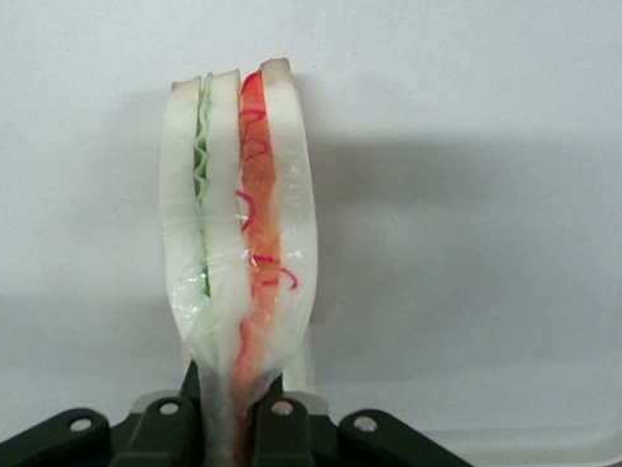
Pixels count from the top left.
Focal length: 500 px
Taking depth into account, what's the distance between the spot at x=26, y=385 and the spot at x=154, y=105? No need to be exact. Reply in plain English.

From the spot at x=26, y=385 to the spot at x=154, y=105 it is 159mm.

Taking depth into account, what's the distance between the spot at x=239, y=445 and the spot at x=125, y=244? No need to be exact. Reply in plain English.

From the spot at x=239, y=445 to the spot at x=125, y=244 it is 137mm.

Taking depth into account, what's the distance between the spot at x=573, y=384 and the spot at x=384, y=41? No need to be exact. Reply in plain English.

From the spot at x=573, y=384 to the spot at x=384, y=41 it is 205mm.

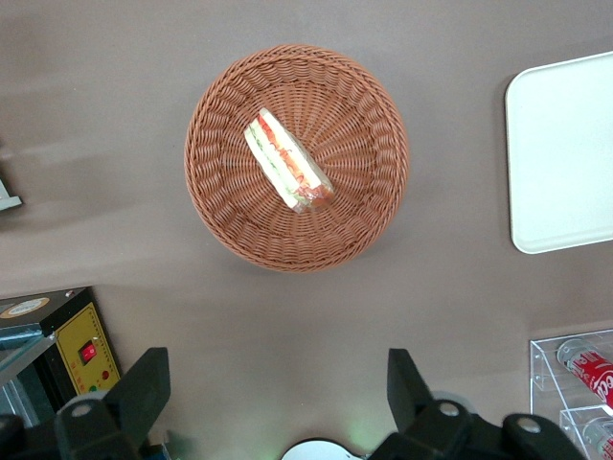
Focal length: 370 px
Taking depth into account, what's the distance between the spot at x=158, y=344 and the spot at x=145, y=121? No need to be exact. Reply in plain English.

From the spot at x=158, y=344 to the spot at x=145, y=121 it is 364mm.

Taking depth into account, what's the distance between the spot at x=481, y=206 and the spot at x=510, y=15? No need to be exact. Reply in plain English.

From the spot at x=481, y=206 to the spot at x=510, y=15 it is 253mm.

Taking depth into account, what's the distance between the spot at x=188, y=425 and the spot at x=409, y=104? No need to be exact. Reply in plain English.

From the spot at x=188, y=425 to the spot at x=409, y=104 it is 663mm.

